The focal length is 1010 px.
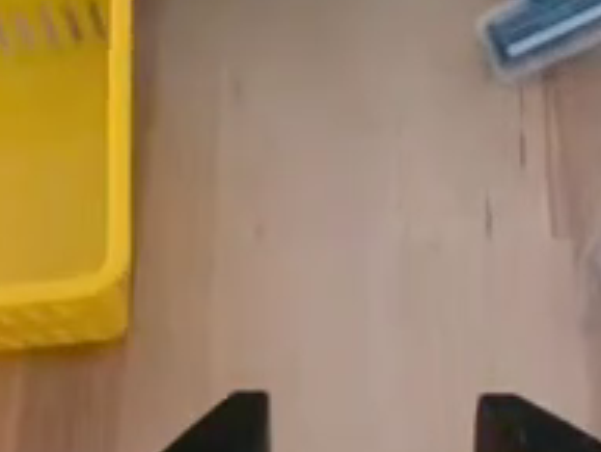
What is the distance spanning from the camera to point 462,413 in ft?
0.788

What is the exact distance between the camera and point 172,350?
25.4 centimetres

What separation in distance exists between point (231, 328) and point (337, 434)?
38mm

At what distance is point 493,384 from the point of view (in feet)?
0.796

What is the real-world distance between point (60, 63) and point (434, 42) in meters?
0.108

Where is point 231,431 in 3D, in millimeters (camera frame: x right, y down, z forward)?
(-7, 20, 95)

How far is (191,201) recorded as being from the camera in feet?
0.895

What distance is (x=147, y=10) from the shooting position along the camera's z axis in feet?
0.999

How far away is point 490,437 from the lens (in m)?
0.098

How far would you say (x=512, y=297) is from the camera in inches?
9.93

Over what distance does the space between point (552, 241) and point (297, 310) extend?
67 mm

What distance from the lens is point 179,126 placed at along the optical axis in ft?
0.933

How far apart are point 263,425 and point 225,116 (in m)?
0.193

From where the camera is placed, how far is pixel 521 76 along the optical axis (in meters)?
0.282

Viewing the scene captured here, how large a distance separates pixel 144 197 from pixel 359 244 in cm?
6.0

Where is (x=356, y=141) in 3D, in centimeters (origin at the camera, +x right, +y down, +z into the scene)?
(1.5, -2.3, 27.7)

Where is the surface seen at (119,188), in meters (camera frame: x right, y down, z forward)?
(-0.038, -0.008, 0.210)
